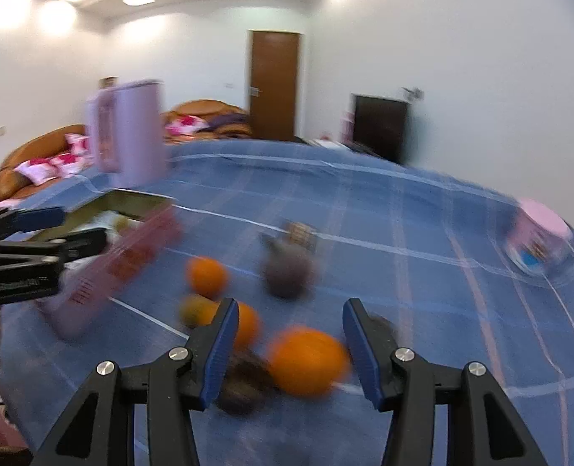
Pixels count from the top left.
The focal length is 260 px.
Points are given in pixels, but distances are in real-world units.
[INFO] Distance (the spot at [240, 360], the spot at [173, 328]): 3.1 inches
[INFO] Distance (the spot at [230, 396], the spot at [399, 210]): 13.8 inches
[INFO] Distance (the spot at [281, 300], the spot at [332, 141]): 90.7 inches
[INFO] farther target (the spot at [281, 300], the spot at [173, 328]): The spot at [281, 300]
